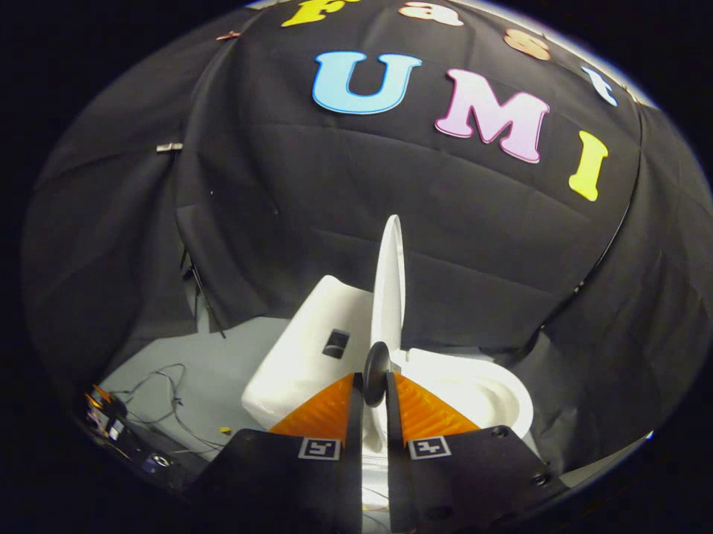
From the lens, the pale grey floor at (213,356) is about 124.7 centimetres away.
The z-distance from the camera to the black cloth wall at (310,193) is 82.2 centimetres.
The distance from the black cloth wall at (310,193) to point (533,390) is 166.0 centimetres.
In the real scene, the white bowl at (488,394) and the pale grey floor at (213,356) are separated by 153.3 centimetres, point to point.
The distance from point (232,348) to point (498,254) is 159.8 centimetres.
Of the two, point (498,254) and the white bowl at (488,394), the one nearest the camera is the white bowl at (488,394).
Comparing point (350,339) with point (416,142), the nearer to the camera is point (350,339).
